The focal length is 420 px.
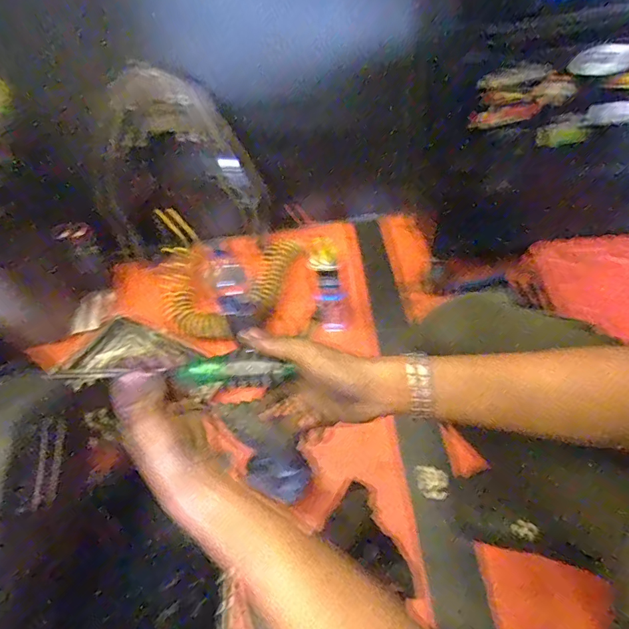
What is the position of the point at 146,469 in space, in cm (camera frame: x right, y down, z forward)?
(-15.2, 14.0, 37.9)

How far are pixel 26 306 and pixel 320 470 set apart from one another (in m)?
0.709

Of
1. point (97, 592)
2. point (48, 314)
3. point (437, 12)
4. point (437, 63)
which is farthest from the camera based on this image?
point (48, 314)

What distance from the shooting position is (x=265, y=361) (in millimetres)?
382

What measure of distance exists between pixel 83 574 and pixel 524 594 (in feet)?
2.081

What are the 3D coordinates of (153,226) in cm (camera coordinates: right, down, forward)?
(-39.2, -21.5, 102.5)

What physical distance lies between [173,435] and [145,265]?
77.1cm

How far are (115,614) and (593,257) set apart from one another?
103.6 cm

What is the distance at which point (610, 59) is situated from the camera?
2.180 feet

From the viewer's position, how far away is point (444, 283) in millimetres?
969

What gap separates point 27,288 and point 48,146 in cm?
30.2

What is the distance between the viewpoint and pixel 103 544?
0.636 m

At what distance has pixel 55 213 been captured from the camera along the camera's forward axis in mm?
927

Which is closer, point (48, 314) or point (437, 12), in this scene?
point (437, 12)

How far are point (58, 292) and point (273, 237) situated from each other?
1.681 feet

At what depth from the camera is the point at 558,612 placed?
22.67 inches

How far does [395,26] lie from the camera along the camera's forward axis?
761 millimetres

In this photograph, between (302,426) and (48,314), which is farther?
(48,314)

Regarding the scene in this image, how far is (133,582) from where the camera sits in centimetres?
63.0

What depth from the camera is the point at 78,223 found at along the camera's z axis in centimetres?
95.8

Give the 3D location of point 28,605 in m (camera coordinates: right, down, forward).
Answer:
(-0.382, 0.388, 0.560)

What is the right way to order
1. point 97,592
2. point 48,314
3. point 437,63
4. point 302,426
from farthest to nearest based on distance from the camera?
point 48,314 > point 437,63 > point 97,592 > point 302,426
